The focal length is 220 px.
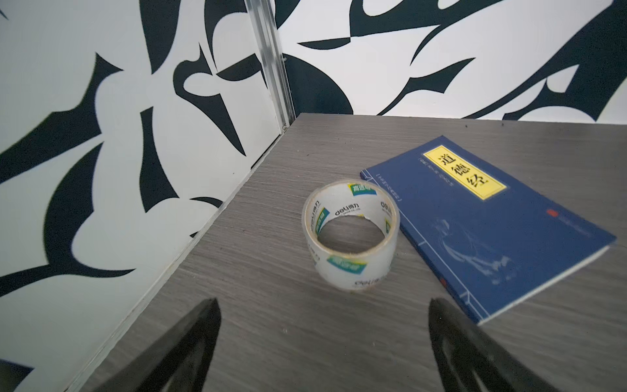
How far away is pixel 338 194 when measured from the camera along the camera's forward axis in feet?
0.76

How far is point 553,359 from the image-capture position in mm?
145

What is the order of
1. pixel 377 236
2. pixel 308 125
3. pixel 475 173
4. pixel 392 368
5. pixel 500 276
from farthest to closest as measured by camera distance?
pixel 308 125, pixel 475 173, pixel 377 236, pixel 500 276, pixel 392 368

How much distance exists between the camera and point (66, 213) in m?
0.21

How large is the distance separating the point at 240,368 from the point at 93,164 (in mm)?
234

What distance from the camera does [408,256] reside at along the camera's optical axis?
0.21 metres

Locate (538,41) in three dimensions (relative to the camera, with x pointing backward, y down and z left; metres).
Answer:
(-0.311, -0.194, -0.309)

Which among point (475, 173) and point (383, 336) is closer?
point (383, 336)

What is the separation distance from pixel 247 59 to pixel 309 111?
0.16m

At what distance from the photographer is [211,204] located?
365 mm

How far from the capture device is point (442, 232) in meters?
0.21

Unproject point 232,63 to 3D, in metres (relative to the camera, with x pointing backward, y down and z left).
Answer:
(-0.369, -0.195, 0.151)

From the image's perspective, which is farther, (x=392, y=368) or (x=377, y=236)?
(x=377, y=236)

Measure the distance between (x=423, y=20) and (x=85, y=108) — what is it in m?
0.44

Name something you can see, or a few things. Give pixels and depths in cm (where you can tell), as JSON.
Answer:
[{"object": "blue book", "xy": [475, 220], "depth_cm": 21.3}, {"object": "clear tape roll", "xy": [349, 234]}]

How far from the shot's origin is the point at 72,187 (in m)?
0.21

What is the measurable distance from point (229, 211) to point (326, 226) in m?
0.14

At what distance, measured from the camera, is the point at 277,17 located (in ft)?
1.33
